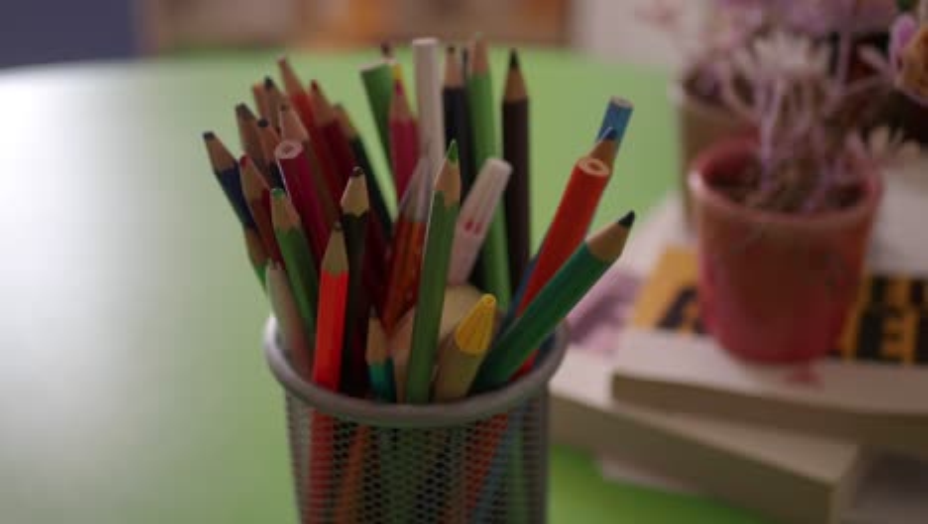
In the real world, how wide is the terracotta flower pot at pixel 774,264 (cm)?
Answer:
8.5 cm
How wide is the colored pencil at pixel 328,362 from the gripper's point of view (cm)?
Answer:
0.8 cm
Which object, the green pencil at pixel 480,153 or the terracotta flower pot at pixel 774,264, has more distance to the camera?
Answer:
The terracotta flower pot
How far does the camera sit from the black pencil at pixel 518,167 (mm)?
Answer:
639 mm
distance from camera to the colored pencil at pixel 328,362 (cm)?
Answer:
60.1 cm
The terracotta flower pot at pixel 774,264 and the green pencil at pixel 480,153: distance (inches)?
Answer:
6.2 in
